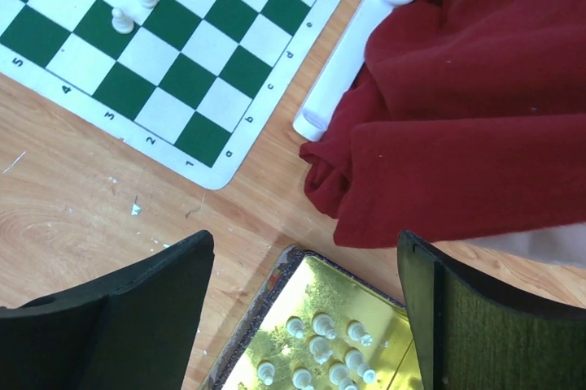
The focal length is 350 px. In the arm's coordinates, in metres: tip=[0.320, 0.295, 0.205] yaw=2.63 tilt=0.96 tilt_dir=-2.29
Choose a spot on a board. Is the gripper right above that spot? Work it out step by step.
Board: pixel (176, 84)
Where the gripper would land: (255, 226)
Error right in the picture ≈ -0.072 m
Error up in the picture ≈ 0.124 m
Picture right, in the arm's axes = (cos(yaw), sin(yaw)) = (cos(2.63), sin(2.63)) = (-0.872, 0.490)
Picture up, in the arm's axes = (-sin(yaw), cos(yaw)) = (-0.490, -0.872)
Move = error right × picture right + error up × picture up = -0.072 × (-0.872, 0.490) + 0.124 × (-0.490, -0.872) = (0.002, -0.143) m
Target = tip + move = (0.320, 0.295) + (0.002, -0.143) = (0.322, 0.152) m
Distance to move = √(0.002² + (-0.143)²) = 0.143 m
Lined up (within 0.02 m)? 0.143 ≥ 0.02, so no
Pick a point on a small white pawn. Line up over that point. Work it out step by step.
Small white pawn: pixel (322, 321)
Where the gripper would land: (255, 226)
Error right in the picture ≈ 0.066 m
Error up in the picture ≈ -0.093 m
Picture right, in the arm's axes = (cos(yaw), sin(yaw)) = (cos(2.63), sin(2.63)) = (-0.872, 0.490)
Picture up, in the arm's axes = (-sin(yaw), cos(yaw)) = (-0.490, -0.872)
Move = error right × picture right + error up × picture up = 0.066 × (-0.872, 0.490) + (-0.093) × (-0.490, -0.872) = (-0.012, 0.113) m
Target = tip + move = (0.320, 0.295) + (-0.012, 0.113) = (0.308, 0.408) m
Distance to move = √((-0.012)² + 0.113²) = 0.114 m
Lined up before the move (within 0.02 m)? 0.114 ≥ 0.02, so no
